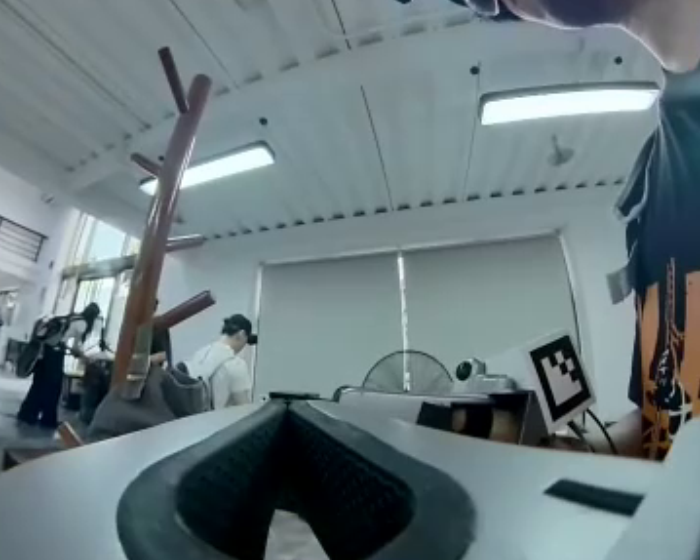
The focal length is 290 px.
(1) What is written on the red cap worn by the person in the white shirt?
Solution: The cap is black, not red.
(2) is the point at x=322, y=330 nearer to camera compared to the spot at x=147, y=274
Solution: nope
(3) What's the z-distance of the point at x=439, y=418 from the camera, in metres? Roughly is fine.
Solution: 0.2 metres
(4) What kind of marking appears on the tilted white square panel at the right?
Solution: It bears a black and white blocky pattern resembling a fiducial marker.
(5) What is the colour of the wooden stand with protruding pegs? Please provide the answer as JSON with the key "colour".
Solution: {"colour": "brown"}
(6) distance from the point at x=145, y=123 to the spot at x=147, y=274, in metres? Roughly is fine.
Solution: 2.2 metres
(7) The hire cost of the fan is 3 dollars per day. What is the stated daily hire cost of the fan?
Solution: The stated hire cost of the fan is 3 dollars per day.
